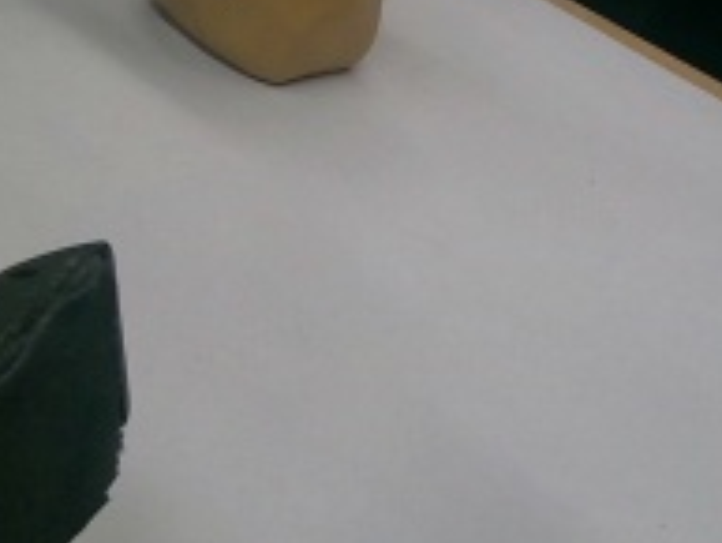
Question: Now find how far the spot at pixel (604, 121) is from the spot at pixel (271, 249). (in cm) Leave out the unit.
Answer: 18.9

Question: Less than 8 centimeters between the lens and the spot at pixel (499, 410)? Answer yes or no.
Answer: No.

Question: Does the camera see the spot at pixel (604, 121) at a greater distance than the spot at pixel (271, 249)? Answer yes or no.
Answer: Yes.

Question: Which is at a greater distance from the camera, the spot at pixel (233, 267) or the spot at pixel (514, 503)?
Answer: spot at pixel (233, 267)

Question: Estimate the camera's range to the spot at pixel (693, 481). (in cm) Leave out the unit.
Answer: 18.9

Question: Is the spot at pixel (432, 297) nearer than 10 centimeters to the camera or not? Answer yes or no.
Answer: No.

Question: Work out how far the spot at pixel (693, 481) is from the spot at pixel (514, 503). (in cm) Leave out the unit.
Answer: 5.0

